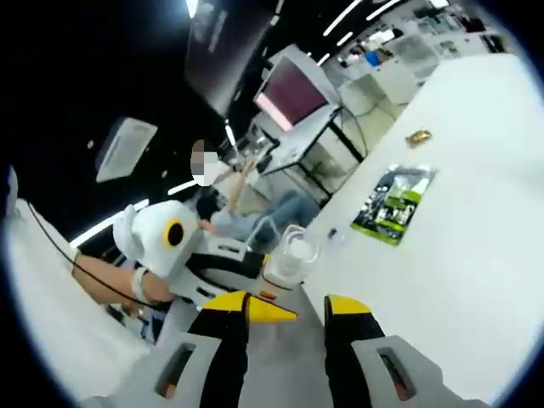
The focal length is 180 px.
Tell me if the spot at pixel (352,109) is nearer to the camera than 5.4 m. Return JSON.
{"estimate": true}
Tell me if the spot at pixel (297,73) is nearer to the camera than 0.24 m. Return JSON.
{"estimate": false}
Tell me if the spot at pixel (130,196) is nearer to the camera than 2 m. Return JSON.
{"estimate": false}
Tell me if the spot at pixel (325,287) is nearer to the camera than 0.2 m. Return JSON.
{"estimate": false}
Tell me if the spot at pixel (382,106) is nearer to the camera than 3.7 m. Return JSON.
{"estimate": true}
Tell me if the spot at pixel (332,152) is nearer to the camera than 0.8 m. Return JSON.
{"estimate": false}
